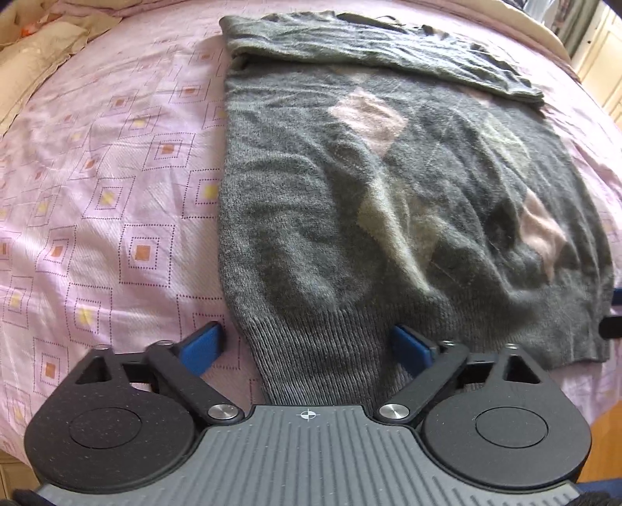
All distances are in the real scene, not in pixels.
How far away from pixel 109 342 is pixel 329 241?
0.14 m

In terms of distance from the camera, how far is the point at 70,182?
178 millimetres

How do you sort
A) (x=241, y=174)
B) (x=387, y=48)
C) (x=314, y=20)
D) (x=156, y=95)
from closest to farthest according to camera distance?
(x=241, y=174) → (x=156, y=95) → (x=387, y=48) → (x=314, y=20)

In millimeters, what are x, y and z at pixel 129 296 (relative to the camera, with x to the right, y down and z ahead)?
(-105, 22, 146)

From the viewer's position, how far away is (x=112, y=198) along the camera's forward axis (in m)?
0.17

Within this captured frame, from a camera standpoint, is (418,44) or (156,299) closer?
(156,299)

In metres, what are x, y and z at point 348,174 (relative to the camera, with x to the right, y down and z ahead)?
(0.026, -0.053, 0.176)

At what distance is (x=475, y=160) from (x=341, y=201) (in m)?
0.13

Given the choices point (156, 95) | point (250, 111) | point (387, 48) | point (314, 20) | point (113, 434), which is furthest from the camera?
point (314, 20)

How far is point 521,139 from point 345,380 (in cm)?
29.6

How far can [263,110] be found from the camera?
20.5cm

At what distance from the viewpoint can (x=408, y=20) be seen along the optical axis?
0.38 meters

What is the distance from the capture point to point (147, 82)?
23.9 centimetres

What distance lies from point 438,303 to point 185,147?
0.20 m

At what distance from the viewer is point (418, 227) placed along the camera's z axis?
0.553 feet

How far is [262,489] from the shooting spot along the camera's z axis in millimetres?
37

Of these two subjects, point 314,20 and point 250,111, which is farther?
point 314,20

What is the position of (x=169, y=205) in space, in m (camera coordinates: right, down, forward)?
(-0.089, -0.035, 0.170)

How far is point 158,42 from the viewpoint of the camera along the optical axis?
0.30 metres

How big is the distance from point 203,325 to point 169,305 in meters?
0.02

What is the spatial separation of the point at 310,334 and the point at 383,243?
0.07 m

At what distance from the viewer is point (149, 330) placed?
0.14 m

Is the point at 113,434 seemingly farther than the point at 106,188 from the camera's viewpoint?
No
